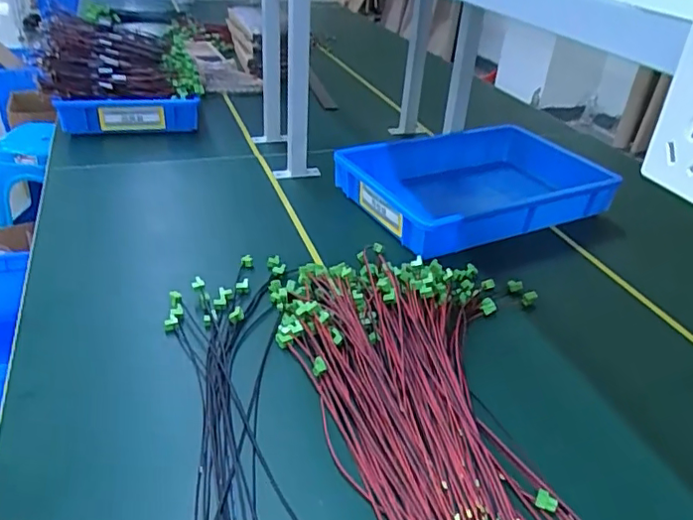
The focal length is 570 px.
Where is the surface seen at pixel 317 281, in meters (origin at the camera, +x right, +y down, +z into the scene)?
(-0.039, 0.028, 0.765)

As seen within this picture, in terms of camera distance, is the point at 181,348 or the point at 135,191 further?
the point at 135,191

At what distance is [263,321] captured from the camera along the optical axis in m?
0.735

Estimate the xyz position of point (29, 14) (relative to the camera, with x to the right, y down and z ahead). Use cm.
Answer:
(-121.7, -94.3, 220.4)

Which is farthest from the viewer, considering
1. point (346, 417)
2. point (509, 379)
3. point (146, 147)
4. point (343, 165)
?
point (146, 147)

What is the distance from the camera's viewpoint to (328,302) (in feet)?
2.343

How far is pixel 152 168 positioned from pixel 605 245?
813 millimetres

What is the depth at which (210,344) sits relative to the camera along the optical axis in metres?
0.661

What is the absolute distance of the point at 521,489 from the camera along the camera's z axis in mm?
544

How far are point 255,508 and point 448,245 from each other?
511 mm

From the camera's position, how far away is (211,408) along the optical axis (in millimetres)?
590

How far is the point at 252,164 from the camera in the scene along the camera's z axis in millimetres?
1090

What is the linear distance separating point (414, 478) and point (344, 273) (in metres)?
0.298

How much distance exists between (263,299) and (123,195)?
1.487 ft

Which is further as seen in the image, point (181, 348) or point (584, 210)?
point (584, 210)

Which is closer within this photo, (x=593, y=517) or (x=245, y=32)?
(x=593, y=517)

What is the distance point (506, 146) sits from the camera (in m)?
1.176

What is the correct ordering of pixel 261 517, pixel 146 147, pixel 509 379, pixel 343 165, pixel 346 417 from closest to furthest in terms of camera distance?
pixel 261 517 < pixel 346 417 < pixel 509 379 < pixel 343 165 < pixel 146 147

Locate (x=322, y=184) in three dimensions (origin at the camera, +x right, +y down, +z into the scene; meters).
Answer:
(-0.046, -0.144, 1.092)

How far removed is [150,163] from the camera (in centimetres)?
102.9

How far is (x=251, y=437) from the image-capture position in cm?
57.7

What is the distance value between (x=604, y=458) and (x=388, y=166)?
0.687 m

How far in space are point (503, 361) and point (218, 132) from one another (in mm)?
696
